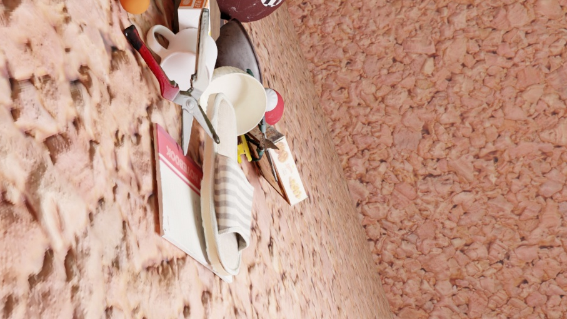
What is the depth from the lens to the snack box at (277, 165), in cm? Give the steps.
Opposite edges: (258, 126), (292, 205)
Actual size across the line of sight ≈ 16.7 cm
Apparent size = √((292 − 258)² + (205 − 126)²) = 86 px
Focal length ≈ 570 px
Distance from the camera = focal length × actual size ÷ apparent size = 570 × 16.7 ÷ 86 = 110.7 cm
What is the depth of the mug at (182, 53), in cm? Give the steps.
Opposite edges: (148, 47), (217, 47)
Actual size across the line of sight ≈ 9.8 cm
Apparent size = 217 − 148 = 69 px
Distance from the camera = focal length × actual size ÷ apparent size = 570 × 9.8 ÷ 69 = 81.0 cm
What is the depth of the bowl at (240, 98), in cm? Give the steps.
Opposite edges: (211, 77), (263, 117)
Actual size across the line of sight ≈ 10.6 cm
Apparent size = √((263 − 211)² + (117 − 77)²) = 66 px
Distance from the camera = focal length × actual size ÷ apparent size = 570 × 10.6 ÷ 66 = 91.5 cm
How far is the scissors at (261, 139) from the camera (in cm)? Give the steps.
Opposite edges: (270, 88), (265, 179)
Actual size across the line of sight ≈ 16.4 cm
Apparent size = √((270 − 265)² + (179 − 88)²) = 91 px
Distance from the camera = focal length × actual size ÷ apparent size = 570 × 16.4 ÷ 91 = 102.7 cm
